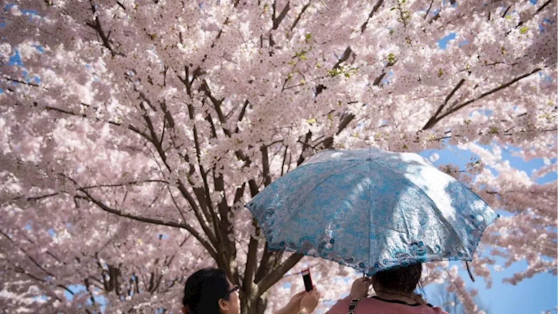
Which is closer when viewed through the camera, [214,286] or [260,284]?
[214,286]

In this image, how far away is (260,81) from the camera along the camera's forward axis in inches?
222

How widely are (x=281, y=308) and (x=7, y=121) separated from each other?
32.2ft

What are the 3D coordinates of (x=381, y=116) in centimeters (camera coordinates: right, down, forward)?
(151, -59, 708)

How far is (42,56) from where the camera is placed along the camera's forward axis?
7.77 m

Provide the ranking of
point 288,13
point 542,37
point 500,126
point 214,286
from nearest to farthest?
point 214,286 → point 542,37 → point 500,126 → point 288,13

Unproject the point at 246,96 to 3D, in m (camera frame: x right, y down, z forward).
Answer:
(-0.40, -0.75, 5.97)

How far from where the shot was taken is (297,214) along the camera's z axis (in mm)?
2256

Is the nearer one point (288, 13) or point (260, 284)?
point (260, 284)

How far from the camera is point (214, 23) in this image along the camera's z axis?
6.05m

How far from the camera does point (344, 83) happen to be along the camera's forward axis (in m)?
5.88

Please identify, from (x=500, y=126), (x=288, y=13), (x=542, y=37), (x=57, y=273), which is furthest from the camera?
(x=57, y=273)

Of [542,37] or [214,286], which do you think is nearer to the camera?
[214,286]

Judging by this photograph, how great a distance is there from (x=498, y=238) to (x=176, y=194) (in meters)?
6.68

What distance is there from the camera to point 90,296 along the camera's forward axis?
10648mm

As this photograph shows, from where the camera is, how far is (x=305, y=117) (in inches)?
244

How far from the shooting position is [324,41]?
640cm

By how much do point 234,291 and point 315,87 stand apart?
183 inches

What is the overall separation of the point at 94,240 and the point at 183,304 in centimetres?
808

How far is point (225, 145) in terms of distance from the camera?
5707mm

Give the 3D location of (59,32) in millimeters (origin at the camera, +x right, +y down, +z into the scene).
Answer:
(-2856, -1628, 6273)

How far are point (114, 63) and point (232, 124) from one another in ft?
8.74

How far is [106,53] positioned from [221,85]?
1505 millimetres
